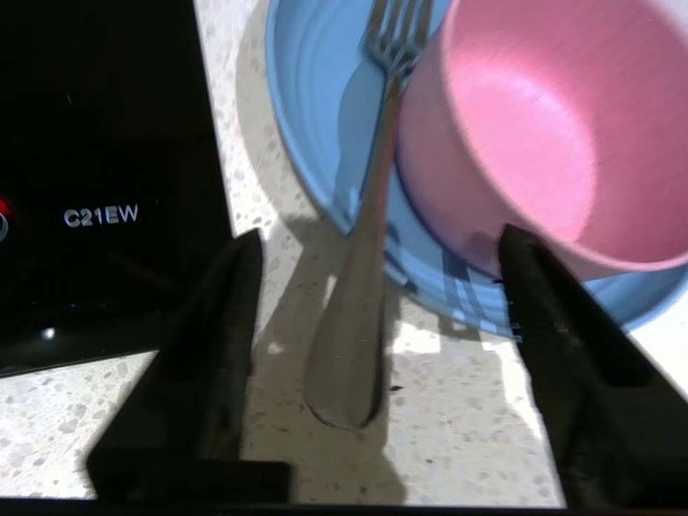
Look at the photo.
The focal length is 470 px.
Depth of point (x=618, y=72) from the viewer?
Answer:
19.5cm.
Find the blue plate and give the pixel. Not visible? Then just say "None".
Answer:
(x=321, y=129)
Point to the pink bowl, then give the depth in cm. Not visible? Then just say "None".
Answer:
(x=565, y=136), 20.9cm
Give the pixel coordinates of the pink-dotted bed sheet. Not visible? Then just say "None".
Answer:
None
